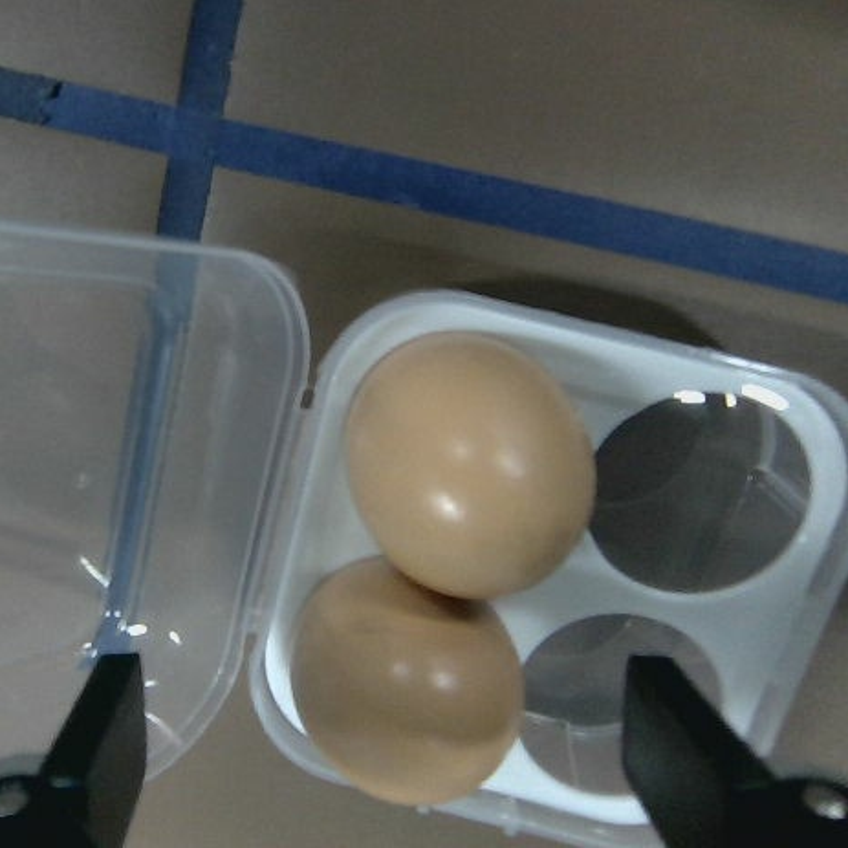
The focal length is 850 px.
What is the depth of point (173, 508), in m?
0.202
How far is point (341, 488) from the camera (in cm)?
16.4
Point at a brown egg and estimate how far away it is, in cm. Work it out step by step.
Location: (407, 678)
Opposite edges: (295, 641), (515, 737)
Size in pixels = √((515 − 295)² + (737 − 641)²) = 240 px
Physical size ≈ 4.2 cm
Distance = focal length × physical size ÷ size in pixels = 850 × 4.2 ÷ 240 = 14.9 cm
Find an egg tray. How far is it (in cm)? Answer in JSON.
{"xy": [740, 627], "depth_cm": 16.5}
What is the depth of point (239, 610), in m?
0.203
